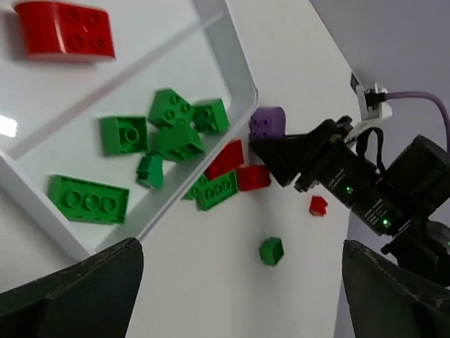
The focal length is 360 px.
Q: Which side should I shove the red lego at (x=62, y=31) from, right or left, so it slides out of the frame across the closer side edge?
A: right
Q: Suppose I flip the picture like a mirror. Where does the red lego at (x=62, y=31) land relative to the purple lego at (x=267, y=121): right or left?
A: right
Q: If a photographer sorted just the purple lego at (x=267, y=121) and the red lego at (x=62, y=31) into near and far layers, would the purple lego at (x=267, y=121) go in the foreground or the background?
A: the background
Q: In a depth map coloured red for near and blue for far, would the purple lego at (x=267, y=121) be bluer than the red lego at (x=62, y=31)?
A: yes
